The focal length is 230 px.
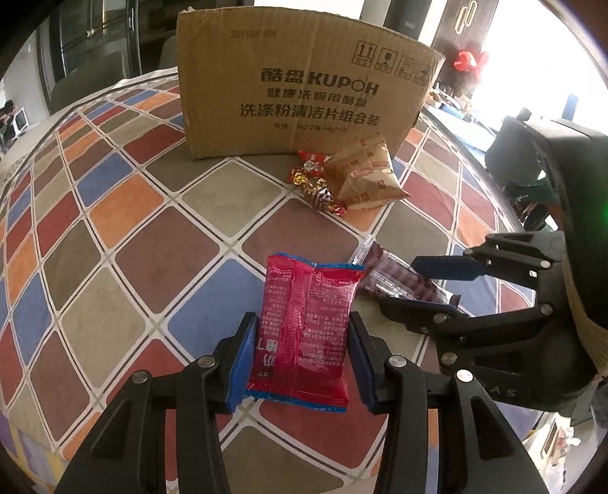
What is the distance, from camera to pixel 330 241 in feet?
0.57

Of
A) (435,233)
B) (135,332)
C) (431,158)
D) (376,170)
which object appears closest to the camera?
(135,332)

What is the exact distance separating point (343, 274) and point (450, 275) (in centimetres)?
8.8

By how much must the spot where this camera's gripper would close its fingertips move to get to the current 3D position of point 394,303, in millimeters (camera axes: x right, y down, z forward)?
(59, -6, 6)

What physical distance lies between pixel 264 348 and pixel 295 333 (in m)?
0.02

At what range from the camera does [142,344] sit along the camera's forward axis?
11.5cm

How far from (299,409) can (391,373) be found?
0.225 feet

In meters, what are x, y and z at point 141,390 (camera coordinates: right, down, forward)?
(-0.053, 0.044, 0.055)

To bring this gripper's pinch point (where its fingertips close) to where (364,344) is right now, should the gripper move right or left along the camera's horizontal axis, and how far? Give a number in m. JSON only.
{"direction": "right", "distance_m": 0.027}

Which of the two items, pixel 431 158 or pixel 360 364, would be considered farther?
pixel 431 158

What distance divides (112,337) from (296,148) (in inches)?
8.96

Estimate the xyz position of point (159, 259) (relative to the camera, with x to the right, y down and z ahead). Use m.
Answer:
(-0.102, 0.001, 0.146)

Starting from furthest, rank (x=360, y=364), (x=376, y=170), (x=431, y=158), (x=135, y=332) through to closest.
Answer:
(x=431, y=158) > (x=376, y=170) > (x=135, y=332) > (x=360, y=364)

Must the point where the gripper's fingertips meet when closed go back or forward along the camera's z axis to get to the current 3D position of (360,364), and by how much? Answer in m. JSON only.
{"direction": "back", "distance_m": 0.045}

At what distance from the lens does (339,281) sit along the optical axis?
12.1 cm

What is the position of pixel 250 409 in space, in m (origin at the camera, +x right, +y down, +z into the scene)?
(-0.028, 0.084, 0.109)

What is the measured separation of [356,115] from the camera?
0.19 m

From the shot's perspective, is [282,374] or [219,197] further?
[219,197]

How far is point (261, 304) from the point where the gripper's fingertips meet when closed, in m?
0.03

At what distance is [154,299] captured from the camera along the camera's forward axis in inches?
5.18

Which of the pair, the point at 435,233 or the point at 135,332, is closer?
the point at 135,332

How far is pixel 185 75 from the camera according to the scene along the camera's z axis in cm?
12.1

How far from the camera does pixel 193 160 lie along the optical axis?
0.20 meters

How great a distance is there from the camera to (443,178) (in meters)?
0.26

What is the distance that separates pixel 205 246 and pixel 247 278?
4.1 centimetres

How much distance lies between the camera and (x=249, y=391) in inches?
3.99

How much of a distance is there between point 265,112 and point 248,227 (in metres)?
0.10
